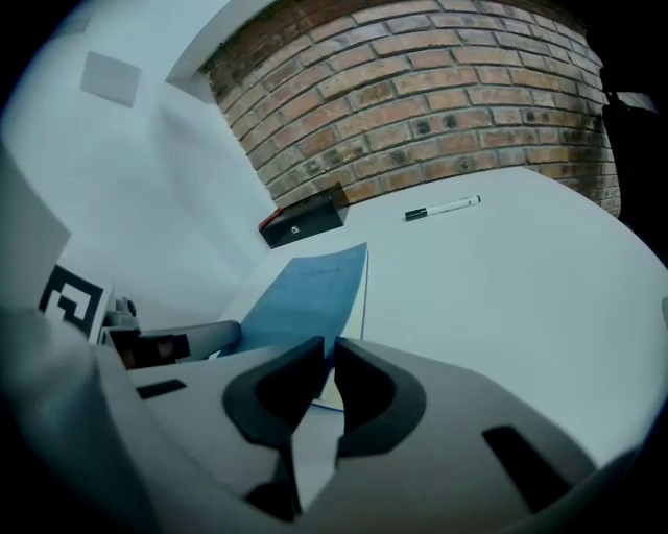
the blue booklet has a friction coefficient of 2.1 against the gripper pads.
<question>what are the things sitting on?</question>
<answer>a white table</answer>
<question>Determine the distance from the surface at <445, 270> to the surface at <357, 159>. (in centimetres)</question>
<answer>37.6 cm</answer>
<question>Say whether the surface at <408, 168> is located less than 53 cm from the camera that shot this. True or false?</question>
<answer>true</answer>
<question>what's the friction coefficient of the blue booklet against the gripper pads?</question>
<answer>it's 2.1</answer>
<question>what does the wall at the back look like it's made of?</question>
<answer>it looks like it's made of reddish-brown bricks.</answer>
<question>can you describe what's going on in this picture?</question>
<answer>a gripper with dark fingers is pointed at a white table with a blue booklet, a marker and a dark box on it. there's a brick wall behind the table and a white wall to the left. a black and white square pattern is also visible at the left side.</answer>
